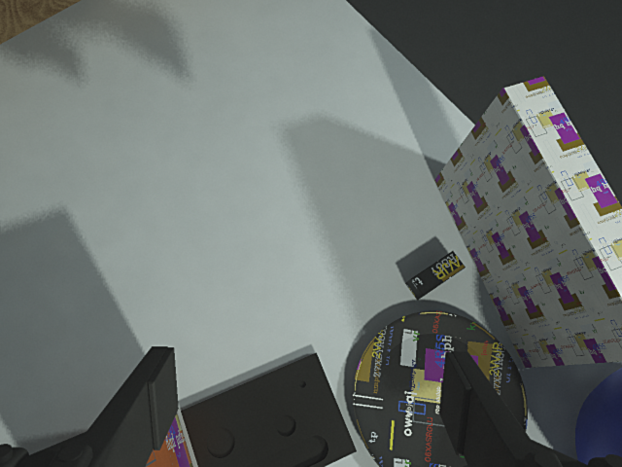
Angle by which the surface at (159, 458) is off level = 90 deg
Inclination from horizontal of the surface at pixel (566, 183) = 0 deg
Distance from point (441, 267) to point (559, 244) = 128 mm
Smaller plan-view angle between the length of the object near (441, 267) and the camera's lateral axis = 33 deg
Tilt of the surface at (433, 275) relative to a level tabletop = 0 deg
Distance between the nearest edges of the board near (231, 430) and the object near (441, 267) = 116 mm
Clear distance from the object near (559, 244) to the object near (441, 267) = 21 mm
